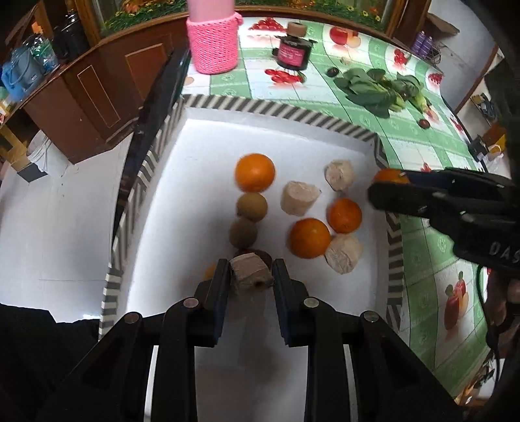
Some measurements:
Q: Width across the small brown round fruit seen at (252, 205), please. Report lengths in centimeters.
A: 2.5
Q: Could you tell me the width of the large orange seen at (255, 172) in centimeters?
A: 3.3
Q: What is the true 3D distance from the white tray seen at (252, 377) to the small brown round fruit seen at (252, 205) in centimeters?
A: 14.2
